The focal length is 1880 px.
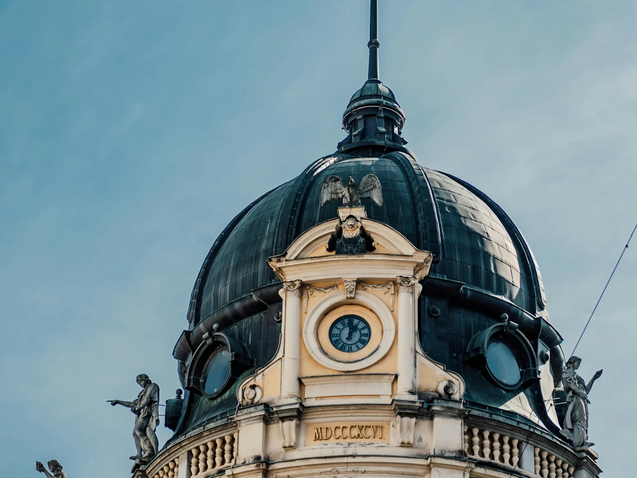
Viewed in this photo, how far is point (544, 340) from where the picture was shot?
126 feet

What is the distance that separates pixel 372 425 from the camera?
3369 cm

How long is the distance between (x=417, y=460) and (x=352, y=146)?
1082 cm

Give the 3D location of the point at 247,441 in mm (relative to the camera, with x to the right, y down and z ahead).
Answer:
(-1281, 3639, 33899)

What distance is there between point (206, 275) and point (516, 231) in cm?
664

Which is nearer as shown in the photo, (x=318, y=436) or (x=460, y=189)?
(x=318, y=436)

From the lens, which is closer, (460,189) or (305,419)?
(305,419)

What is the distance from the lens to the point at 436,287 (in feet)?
121

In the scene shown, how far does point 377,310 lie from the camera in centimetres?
3485

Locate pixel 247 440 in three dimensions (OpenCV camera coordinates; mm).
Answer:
(-1271, 3629, 33898)

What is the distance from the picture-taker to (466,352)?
3602 cm

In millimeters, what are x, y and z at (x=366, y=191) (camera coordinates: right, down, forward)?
(956, -956, 37681)

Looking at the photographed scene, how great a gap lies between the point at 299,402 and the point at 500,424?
373 cm

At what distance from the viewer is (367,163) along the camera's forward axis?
39.9m

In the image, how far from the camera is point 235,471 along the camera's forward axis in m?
33.6

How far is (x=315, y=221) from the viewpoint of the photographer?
38.1 m

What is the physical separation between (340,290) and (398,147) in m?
8.02

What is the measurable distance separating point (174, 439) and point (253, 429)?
7.36ft

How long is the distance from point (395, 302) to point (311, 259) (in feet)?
5.82

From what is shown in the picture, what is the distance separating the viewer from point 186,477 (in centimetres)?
3474
